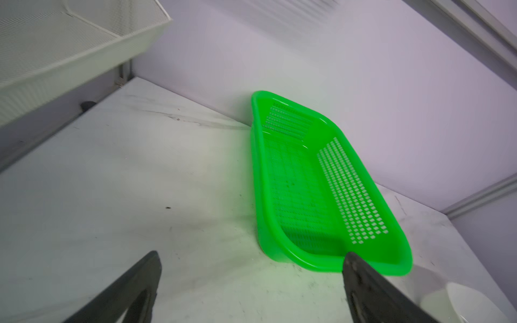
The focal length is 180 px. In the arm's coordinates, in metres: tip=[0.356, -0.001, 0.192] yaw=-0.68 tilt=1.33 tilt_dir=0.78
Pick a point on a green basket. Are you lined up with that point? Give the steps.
Green basket: pixel (324, 213)
Going straight down, the gripper lands: below the picture
Error right in the picture ≈ 0.244 m
Error up in the picture ≈ 0.183 m
Picture right, in the arm's axes = (cos(yaw), sin(yaw)) = (cos(-0.68), sin(-0.68)) = (0.778, -0.629)
Picture up, in the arm's axes = (-sin(yaw), cos(yaw)) = (0.629, 0.778)
Move = error right × picture right + error up × picture up = 0.244 × (0.778, -0.629) + 0.183 × (0.629, 0.778) = (0.305, -0.011) m
Target = tip + move = (0.356, -0.001) + (0.305, -0.011) = (0.661, -0.012) m
Length of the move = √(0.305² + (-0.011)²) = 0.305 m
Lined up (within 0.02 m)? 0.305 ≥ 0.02, so no
